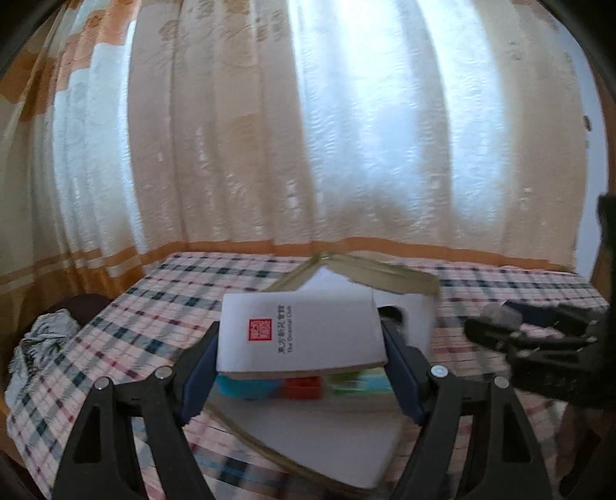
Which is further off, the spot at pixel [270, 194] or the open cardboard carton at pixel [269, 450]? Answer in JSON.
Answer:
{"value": "spot at pixel [270, 194]"}
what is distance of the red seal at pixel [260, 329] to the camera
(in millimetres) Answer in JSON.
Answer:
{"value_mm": 103}
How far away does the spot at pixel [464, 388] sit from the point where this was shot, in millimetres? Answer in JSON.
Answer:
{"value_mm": 61}
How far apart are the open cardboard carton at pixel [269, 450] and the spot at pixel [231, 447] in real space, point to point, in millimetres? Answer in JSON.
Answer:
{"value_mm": 64}
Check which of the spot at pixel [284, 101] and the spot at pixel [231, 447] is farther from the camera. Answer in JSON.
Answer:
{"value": "spot at pixel [284, 101]"}
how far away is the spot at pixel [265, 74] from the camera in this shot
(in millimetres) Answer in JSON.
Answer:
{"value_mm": 311}
